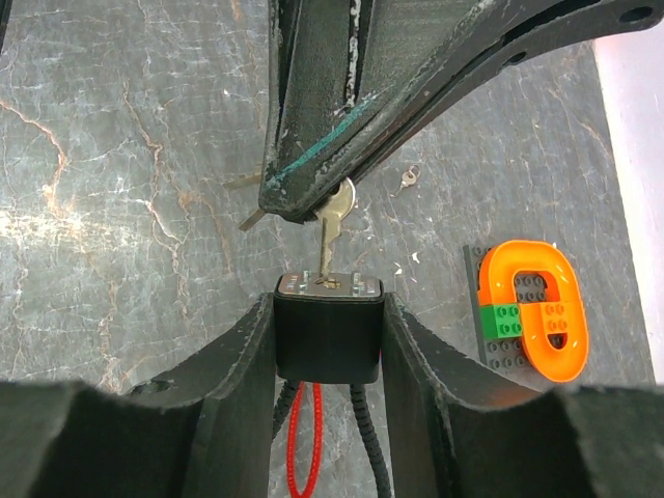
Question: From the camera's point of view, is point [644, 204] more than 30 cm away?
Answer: yes

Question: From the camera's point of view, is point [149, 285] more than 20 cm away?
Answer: yes

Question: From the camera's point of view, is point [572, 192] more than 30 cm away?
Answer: yes

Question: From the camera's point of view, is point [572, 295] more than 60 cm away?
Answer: no

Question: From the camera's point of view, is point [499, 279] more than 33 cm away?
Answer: yes

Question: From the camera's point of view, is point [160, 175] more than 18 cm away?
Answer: yes

